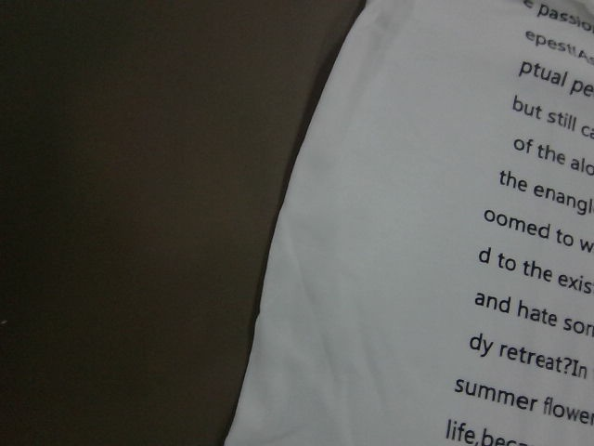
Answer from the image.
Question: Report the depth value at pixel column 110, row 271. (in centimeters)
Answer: 19.3 centimeters

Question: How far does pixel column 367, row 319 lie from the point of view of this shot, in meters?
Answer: 0.211 meters

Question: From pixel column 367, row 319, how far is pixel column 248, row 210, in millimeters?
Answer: 78 millimeters

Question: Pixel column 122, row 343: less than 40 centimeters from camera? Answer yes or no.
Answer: yes

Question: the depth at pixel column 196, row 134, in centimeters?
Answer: 20.8 centimeters

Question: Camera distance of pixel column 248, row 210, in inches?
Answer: 8.2 inches

